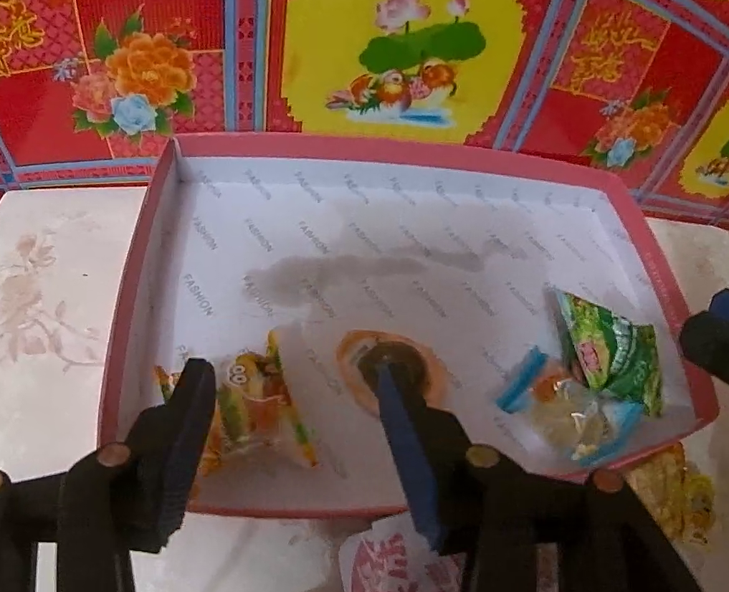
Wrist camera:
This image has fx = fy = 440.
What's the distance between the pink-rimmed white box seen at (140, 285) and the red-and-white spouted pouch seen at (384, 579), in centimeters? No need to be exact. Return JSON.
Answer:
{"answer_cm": 14}
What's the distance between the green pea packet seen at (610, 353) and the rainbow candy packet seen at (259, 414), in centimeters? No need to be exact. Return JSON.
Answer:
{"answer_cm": 16}
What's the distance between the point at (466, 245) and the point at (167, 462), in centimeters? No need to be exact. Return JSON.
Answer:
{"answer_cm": 19}
